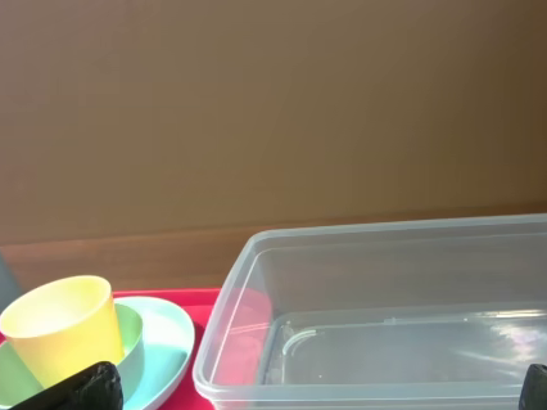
Query: Before approaching the bowl seen at [7, 386], how far must I move horizontally and vertically to be lined up, in mm?
Result: left 232 mm; down 159 mm
Query: Is the plate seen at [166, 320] positioned to the left or right of the gripper in this frame?
Result: left
Query: how far in front of the tool tip is the bowl seen at [7, 386], along the approach
Measure in mm.
Result: 155 mm
